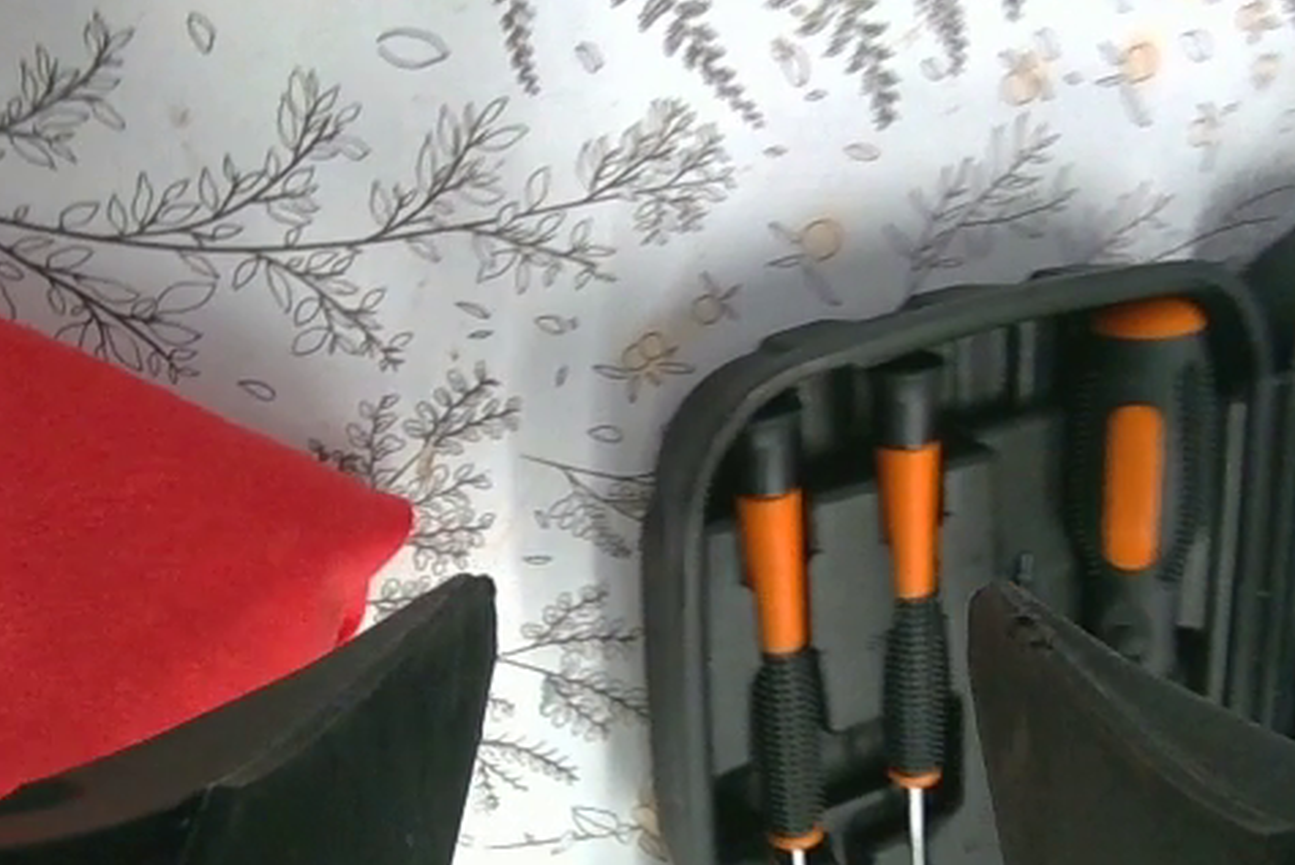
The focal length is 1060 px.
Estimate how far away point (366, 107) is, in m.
0.17
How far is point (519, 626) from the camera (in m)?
0.20
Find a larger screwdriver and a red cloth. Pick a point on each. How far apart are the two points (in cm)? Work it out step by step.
Larger screwdriver: at (767, 506), depth ≈ 18.9 cm
Red cloth: at (107, 560), depth ≈ 14.5 cm
Offset across the image ≈ 9.2 cm
Depth offset = 18.9 − 14.5 = 4.4 cm
Total distance = √(offset across the image² + depth offset²) = √(9.2² + 4.4²) = 10.2 cm
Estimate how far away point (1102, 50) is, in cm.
22.8
